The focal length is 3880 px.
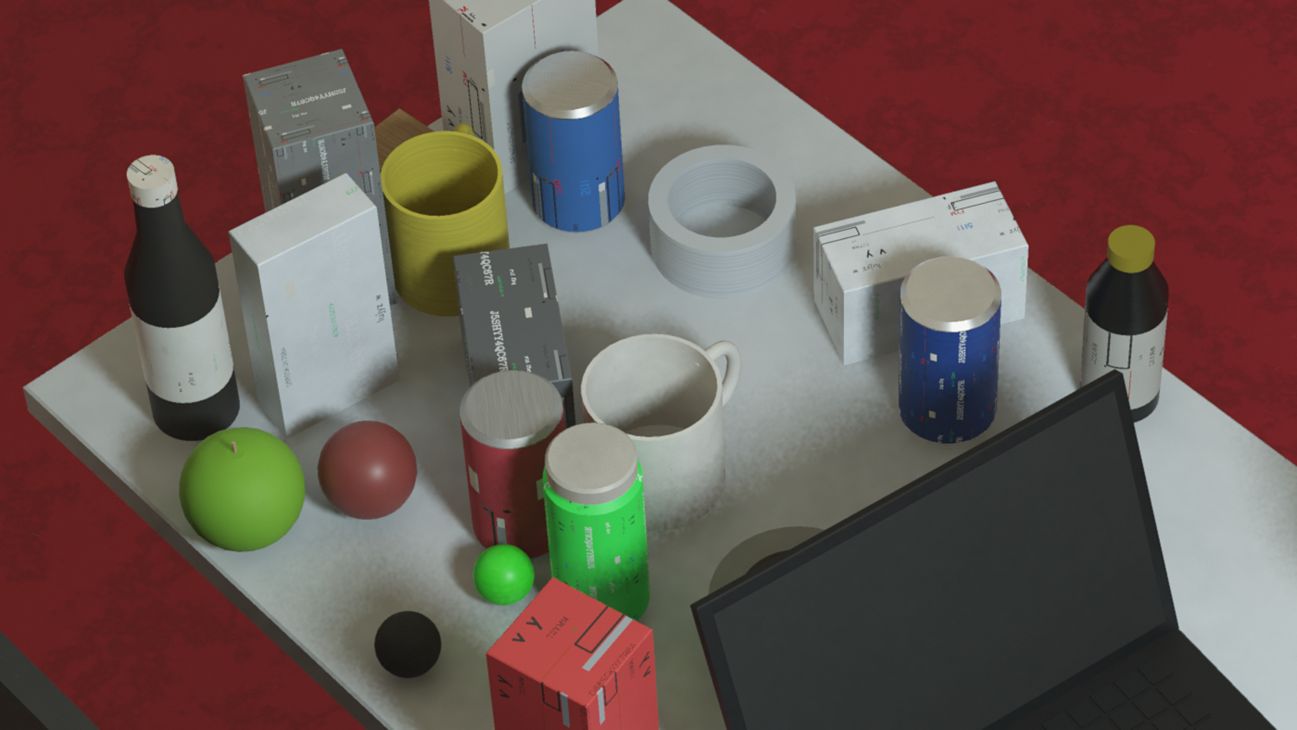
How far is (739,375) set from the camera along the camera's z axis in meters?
2.60

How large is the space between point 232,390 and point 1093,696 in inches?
24.37

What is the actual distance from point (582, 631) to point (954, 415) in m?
0.40

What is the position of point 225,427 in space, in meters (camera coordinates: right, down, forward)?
(-0.287, 0.042, 2.633)

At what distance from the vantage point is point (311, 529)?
257.5 cm

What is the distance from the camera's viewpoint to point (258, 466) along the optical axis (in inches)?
99.11

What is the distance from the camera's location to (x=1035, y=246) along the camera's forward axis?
3888mm

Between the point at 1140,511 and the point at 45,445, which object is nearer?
the point at 1140,511

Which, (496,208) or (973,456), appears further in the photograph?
(496,208)

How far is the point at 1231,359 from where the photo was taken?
12.402ft

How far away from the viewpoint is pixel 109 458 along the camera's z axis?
8.604ft

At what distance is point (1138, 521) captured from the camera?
2.43 metres

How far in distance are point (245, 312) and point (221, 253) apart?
4.479 feet

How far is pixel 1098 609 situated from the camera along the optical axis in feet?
8.00

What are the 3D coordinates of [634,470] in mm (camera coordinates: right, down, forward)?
(-9, 65, 2409)

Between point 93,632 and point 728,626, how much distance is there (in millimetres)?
1439

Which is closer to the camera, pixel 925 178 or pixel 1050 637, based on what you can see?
pixel 1050 637
